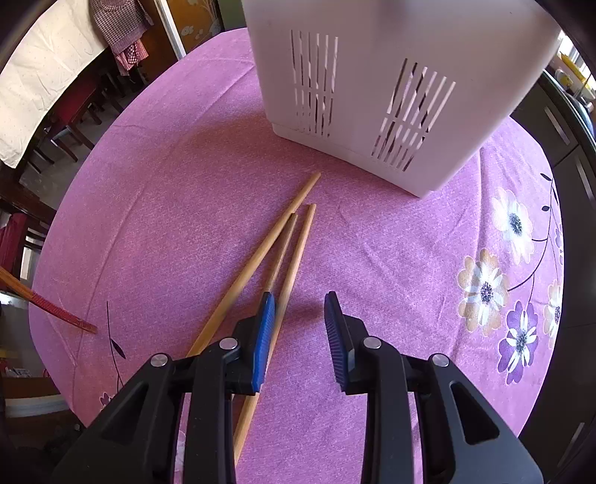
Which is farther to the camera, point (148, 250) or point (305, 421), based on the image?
point (148, 250)

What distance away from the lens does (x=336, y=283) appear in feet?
0.44

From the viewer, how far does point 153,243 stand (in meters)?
0.14

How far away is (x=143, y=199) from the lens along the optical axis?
156 millimetres

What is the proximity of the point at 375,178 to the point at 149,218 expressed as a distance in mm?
171

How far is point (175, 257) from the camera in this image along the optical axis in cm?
14.2

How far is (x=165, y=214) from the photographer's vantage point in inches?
5.97

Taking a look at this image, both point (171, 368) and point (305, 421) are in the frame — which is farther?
point (305, 421)

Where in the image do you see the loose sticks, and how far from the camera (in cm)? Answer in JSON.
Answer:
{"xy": [297, 255], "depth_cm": 13.7}

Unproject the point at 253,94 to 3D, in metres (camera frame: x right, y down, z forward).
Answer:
(-0.041, -0.146, 0.185)

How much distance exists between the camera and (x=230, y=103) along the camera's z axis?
0.597 ft

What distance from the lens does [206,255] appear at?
0.463 ft

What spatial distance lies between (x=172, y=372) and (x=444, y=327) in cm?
15.2

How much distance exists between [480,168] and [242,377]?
242mm

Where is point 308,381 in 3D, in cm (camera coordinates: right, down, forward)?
(0.7, 7.9, 11.7)

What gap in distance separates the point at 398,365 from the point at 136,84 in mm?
2396

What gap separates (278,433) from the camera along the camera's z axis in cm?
10.7

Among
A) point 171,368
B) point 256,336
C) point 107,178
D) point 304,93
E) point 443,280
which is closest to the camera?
point 171,368
